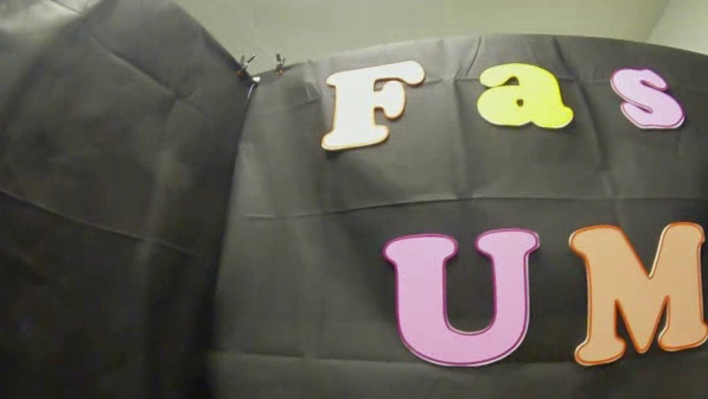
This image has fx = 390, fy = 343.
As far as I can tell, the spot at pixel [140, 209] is 63.2 centimeters from the camera.
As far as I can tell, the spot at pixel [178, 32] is 80.7 centimeters from the camera.
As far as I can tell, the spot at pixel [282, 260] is 85.8 centimeters from the camera.
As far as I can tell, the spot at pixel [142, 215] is 63.7 centimeters from the camera.
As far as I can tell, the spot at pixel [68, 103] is 47.9 centimeters from the camera.
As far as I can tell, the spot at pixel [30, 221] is 38.4 centimeters from the camera.
